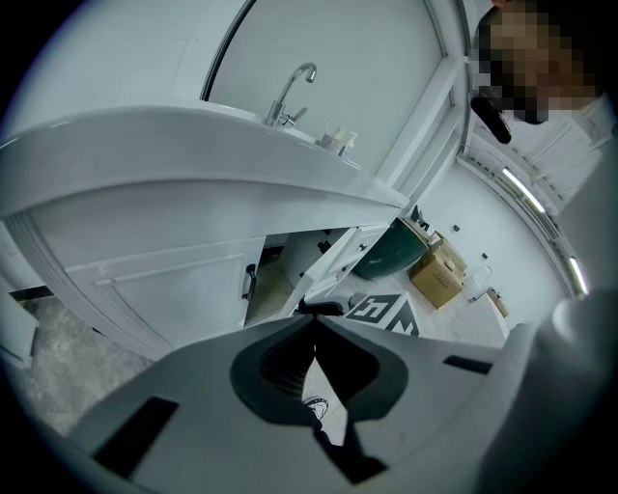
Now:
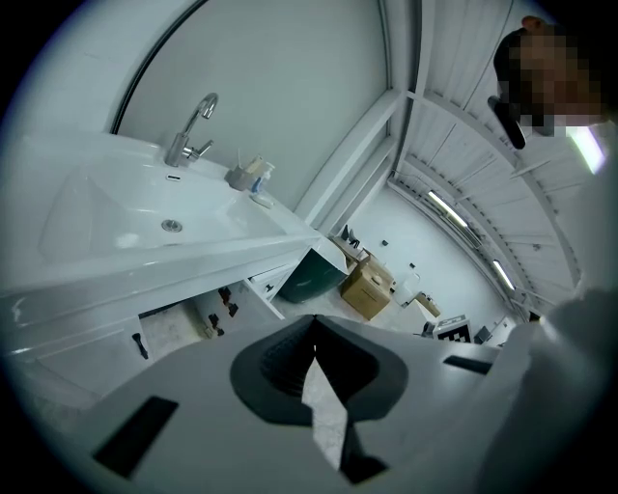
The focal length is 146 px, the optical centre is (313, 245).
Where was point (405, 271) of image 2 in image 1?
[475, 262]
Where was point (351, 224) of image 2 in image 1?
[420, 204]
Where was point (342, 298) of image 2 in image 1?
[411, 282]
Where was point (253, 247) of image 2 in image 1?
[380, 183]
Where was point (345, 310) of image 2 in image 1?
[413, 294]
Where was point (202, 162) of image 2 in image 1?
[293, 130]
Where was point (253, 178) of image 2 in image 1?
[339, 145]
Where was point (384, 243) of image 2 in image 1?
[456, 228]
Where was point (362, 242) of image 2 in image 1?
[432, 226]
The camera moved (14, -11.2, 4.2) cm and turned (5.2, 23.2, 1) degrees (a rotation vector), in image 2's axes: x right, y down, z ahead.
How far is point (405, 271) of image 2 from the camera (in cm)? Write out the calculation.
In image 1: (475, 262)
Lens distortion: too large to triangulate
Estimated depth ≈ 423.5 cm
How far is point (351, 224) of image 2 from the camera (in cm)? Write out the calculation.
In image 1: (420, 204)
Lens distortion: too large to triangulate
Estimated depth ≈ 382.3 cm
